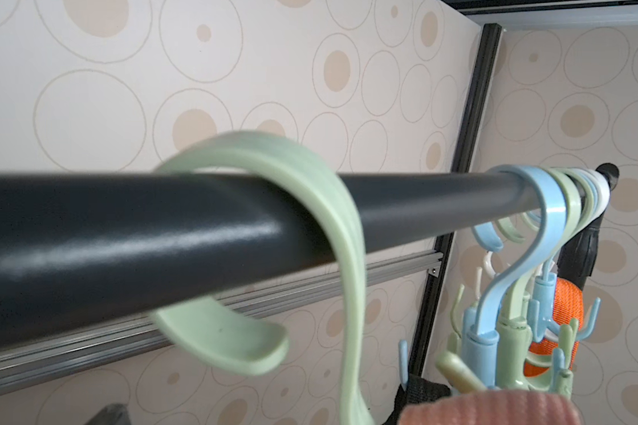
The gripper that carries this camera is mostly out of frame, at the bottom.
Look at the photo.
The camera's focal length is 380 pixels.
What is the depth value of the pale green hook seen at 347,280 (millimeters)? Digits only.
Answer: 77
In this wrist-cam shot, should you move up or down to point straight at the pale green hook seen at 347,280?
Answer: up
